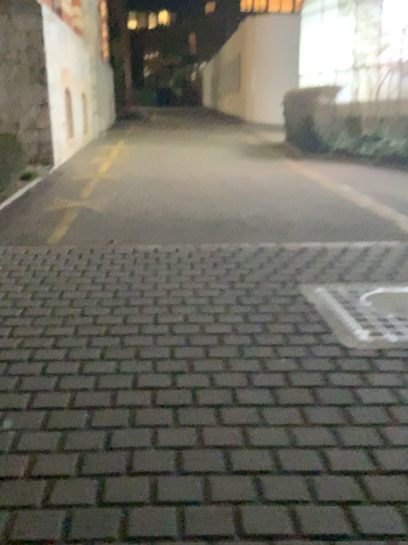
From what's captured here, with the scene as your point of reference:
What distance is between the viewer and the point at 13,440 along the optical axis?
290 centimetres

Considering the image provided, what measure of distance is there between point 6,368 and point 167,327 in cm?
109

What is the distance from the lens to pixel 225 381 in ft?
11.6

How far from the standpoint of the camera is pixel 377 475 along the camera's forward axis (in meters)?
2.70

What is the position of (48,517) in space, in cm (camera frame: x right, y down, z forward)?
(-54, 86, 238)

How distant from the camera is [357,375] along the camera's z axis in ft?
12.0

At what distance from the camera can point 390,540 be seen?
2303 mm

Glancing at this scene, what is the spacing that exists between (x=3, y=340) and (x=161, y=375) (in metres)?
1.07

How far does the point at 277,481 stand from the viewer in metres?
2.65

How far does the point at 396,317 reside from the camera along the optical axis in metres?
4.56

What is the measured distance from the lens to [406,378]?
11.9ft

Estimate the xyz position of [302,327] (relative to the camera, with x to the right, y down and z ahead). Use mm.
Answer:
(622, 344, 4359)

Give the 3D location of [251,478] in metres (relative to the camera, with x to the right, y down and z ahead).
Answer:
(0.18, 0.80, 2.66)

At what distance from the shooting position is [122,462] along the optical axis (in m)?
2.75
